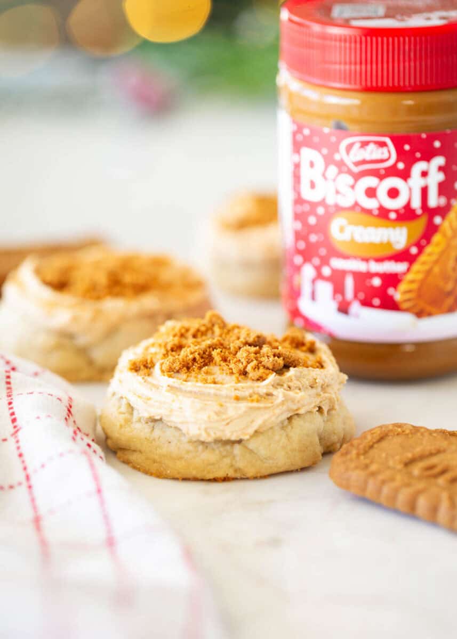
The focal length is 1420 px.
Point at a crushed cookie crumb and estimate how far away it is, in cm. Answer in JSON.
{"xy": [225, 351], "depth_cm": 45.3}
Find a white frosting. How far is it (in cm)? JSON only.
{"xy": [226, 396], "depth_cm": 43.6}
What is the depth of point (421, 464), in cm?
42.1
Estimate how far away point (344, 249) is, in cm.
48.5
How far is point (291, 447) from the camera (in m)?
0.443
